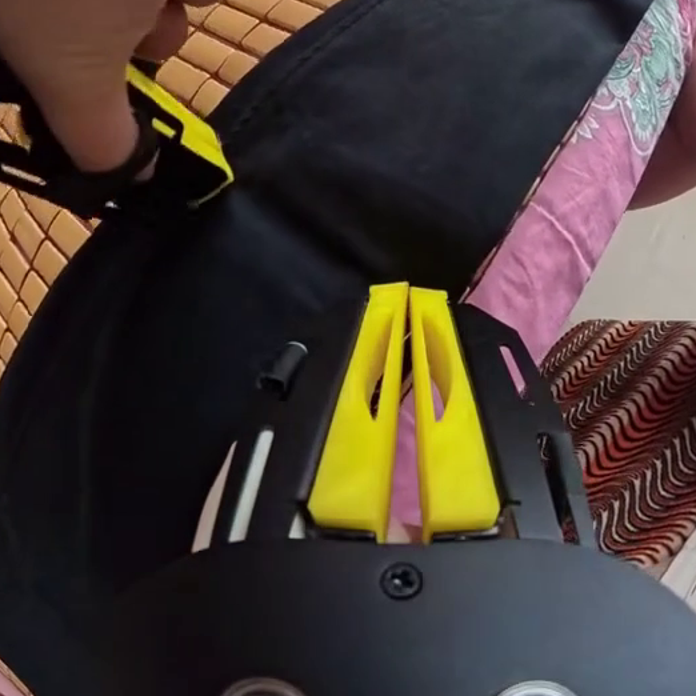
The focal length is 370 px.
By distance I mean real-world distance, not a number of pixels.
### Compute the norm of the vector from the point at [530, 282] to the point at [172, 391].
About 209 mm

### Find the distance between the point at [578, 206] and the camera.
About 187 mm

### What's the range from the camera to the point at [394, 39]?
About 171 mm

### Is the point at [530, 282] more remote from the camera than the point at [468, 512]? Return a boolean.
True

